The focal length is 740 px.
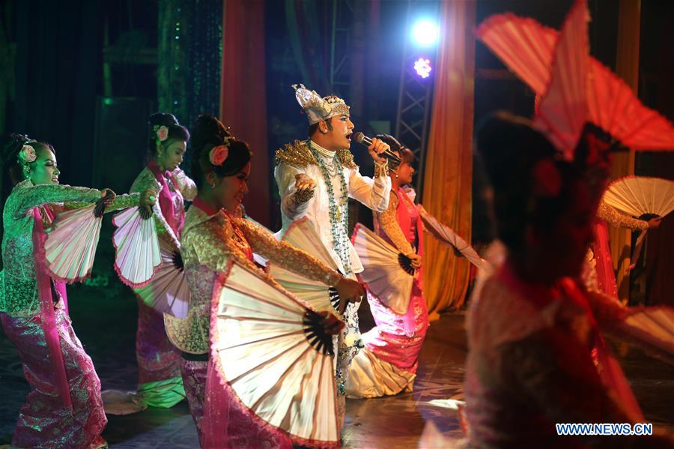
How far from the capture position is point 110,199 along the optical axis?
364 centimetres

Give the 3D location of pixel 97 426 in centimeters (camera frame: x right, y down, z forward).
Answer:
(-120, 101, 373)

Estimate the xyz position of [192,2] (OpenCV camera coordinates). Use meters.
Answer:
(-1.45, -2.23, 7.48)

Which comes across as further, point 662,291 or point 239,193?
point 662,291

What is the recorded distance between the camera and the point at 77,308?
8180mm

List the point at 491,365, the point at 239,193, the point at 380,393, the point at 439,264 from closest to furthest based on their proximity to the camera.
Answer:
the point at 491,365 < the point at 239,193 < the point at 380,393 < the point at 439,264

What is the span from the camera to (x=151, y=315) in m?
4.68

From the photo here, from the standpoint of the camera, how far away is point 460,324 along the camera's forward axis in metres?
7.83

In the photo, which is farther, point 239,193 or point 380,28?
point 380,28

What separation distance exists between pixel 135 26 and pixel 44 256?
679 cm

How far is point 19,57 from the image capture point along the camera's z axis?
8.86 metres

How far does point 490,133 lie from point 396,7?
8.10m

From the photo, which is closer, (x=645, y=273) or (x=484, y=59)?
(x=645, y=273)

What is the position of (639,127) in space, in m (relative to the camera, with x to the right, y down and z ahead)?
(0.72, -0.23, 1.78)

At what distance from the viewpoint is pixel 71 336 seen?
3.81 metres

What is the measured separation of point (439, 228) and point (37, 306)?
2.68 m

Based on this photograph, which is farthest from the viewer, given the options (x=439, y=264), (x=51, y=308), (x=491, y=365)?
(x=439, y=264)

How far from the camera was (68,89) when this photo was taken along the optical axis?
9.14 meters

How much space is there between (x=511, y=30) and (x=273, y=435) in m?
1.69

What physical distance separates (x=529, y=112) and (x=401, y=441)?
6.97 meters

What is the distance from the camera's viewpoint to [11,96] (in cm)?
932

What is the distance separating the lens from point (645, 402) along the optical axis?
4.78 meters

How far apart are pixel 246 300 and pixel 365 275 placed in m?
2.43
